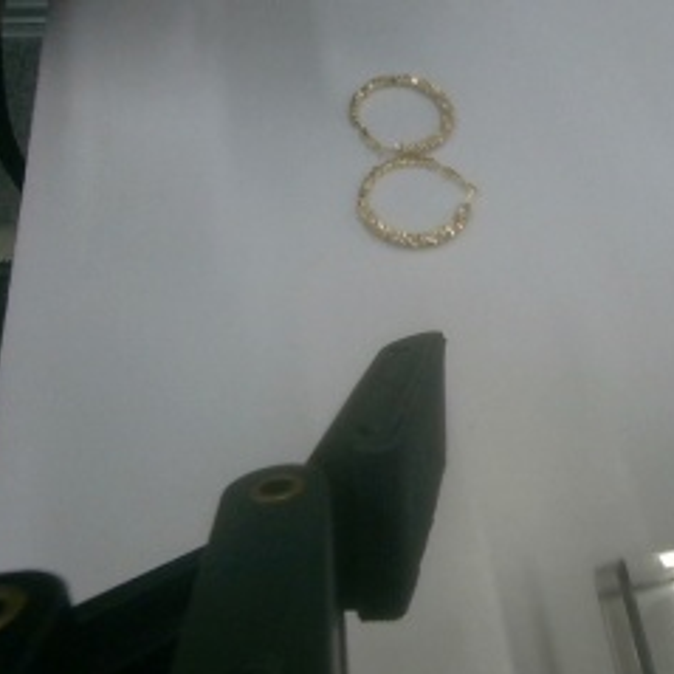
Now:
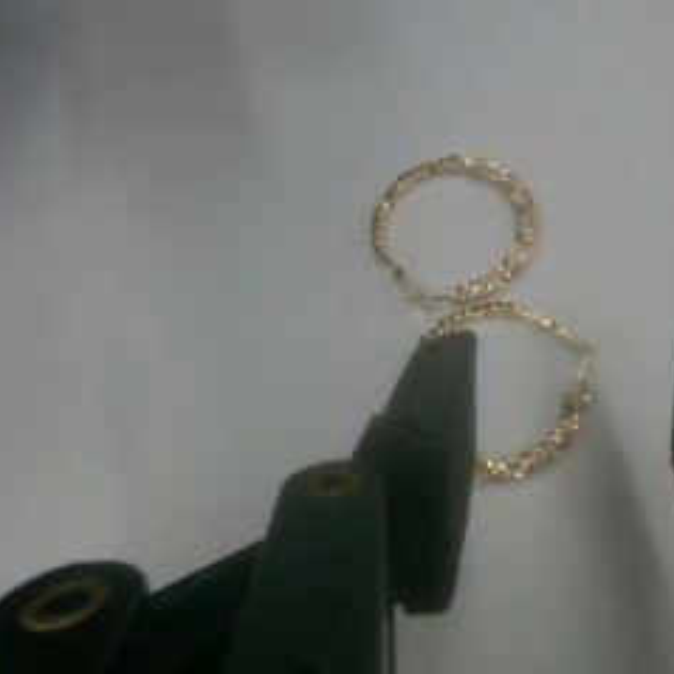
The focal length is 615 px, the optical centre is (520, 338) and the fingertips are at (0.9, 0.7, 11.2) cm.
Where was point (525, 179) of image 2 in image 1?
[451, 96]
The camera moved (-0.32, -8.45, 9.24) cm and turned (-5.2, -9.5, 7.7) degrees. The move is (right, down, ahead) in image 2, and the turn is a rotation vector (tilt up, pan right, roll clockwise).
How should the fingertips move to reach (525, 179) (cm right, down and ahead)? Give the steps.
In image 1: (451, 96)
Lens distortion: small
Corrected for the turn = (451, 96) rotated by (5.2, 9.5, -7.7) degrees = (516, 37)
Parallax in y = 37 - 179 = -142 px
Pixels from centre = 37 - 338 = -301 px
Depth = (focal length * move down - pixels from centre * move ahead) / parallax = (615 * (-8.45) - (-301) * 9.24) / (-142) = (-5196.75 - (-2781.24)) / (-142) = -2415.51 / (-142) = 17.0 cm
Right of the camera = (x - centre x) * depth / focal length = (525 - 520) * 17.0 / 615 = 0.1 cm
Down from the camera = (y - centre y) * depth / focal length = (179 - 338) * 17.0 / 615 = -4.4 cm
From the fingertips = (right, down, depth) - fingertips = (0.1, -4.4, 17.0) - (0.9, 0.7, 11.2) = (-0.8, -5.1, 5.8) cm
Is that point where the fingertips would close? no
